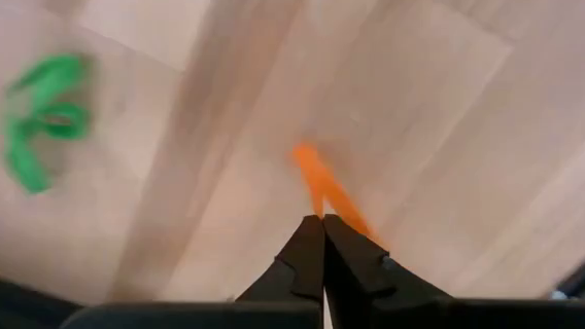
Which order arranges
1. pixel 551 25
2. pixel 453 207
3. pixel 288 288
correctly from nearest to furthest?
pixel 288 288 < pixel 551 25 < pixel 453 207

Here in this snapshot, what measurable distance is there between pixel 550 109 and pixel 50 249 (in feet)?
0.678

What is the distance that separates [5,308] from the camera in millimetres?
139

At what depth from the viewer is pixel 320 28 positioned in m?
0.106

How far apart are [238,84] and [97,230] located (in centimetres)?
8.9

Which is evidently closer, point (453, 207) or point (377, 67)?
point (377, 67)

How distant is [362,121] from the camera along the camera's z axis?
0.391 feet

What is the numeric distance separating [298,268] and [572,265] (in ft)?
0.491

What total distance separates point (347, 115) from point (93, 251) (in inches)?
4.87

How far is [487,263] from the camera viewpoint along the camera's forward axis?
147mm

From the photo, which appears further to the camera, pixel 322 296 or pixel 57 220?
pixel 57 220

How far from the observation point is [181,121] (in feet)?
0.390

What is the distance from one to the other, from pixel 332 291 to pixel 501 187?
89mm

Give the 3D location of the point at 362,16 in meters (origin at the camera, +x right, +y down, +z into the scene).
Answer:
(0.021, -0.046, 0.105)

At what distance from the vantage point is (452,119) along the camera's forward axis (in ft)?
0.391

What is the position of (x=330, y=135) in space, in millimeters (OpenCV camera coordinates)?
(13, -11, 121)

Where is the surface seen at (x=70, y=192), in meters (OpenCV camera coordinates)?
(-0.089, 0.011, 0.131)

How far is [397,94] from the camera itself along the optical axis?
4.54 inches

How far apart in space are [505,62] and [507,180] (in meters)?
0.046

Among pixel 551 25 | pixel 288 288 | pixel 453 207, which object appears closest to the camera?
pixel 288 288

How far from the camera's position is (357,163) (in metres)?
0.126

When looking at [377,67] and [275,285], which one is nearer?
[275,285]

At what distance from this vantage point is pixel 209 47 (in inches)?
4.27
